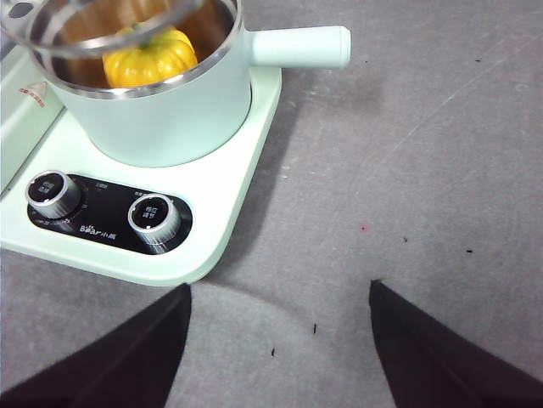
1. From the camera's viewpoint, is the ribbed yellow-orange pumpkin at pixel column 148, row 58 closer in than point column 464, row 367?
No
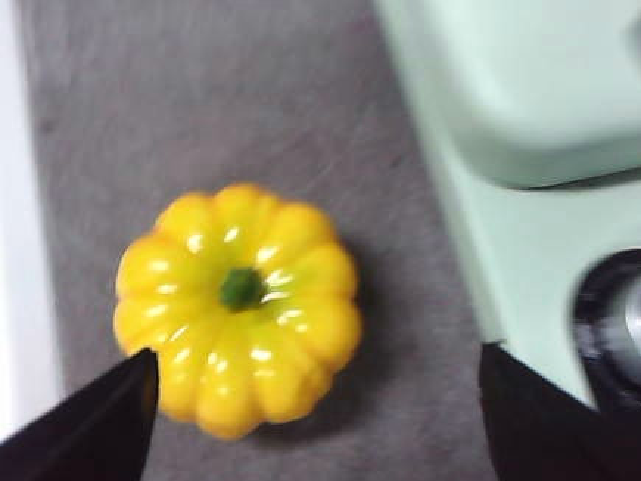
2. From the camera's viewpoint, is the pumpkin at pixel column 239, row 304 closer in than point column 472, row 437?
Yes
